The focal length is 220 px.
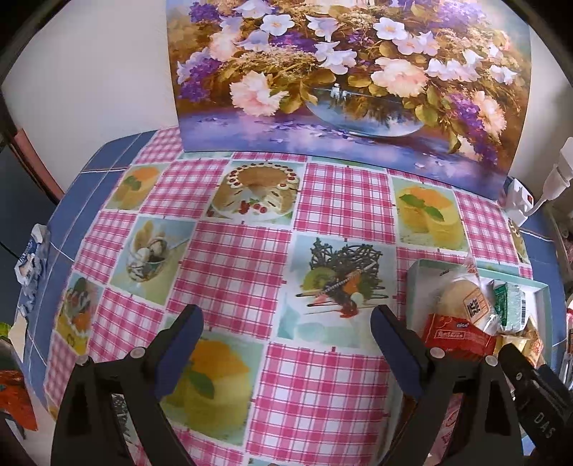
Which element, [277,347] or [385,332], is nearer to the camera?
[385,332]

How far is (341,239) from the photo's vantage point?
0.24 metres

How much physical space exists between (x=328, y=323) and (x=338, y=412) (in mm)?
90

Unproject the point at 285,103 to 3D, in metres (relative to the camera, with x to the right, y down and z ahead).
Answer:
(-0.001, -0.202, 0.264)

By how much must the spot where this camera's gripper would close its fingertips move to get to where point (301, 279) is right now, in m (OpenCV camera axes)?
(0.016, -0.001, 0.094)

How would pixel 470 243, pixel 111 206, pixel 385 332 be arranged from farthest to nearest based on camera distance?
pixel 111 206
pixel 470 243
pixel 385 332

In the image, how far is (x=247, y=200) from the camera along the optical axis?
0.919 feet

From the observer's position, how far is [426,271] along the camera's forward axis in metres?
0.20

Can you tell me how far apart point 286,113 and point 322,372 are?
1.059 ft

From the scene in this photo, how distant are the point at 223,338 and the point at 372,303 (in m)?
0.15

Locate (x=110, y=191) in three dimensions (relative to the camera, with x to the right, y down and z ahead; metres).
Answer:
(-0.356, -0.110, 0.333)

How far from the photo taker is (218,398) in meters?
0.17

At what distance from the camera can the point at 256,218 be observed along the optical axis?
0.866 ft

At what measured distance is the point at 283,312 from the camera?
0.684 feet

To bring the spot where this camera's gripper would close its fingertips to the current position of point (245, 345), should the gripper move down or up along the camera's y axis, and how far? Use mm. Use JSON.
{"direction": "down", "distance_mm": 61}

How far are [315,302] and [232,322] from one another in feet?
0.28

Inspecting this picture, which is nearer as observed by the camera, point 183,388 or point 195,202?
point 183,388

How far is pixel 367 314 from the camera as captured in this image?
0.658 ft

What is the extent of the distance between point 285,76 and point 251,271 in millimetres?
260

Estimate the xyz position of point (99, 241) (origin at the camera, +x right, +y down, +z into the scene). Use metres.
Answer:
(-0.313, -0.008, 0.273)

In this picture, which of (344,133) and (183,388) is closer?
(183,388)

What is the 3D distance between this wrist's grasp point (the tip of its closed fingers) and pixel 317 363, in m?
0.09

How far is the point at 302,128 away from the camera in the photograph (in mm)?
287

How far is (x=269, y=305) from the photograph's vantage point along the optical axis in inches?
8.40

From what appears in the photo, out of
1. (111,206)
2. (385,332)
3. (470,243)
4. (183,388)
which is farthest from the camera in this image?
(111,206)

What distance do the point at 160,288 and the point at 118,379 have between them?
0.662 feet

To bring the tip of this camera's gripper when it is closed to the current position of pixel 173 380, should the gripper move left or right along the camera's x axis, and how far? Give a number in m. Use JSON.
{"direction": "left", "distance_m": 0.046}
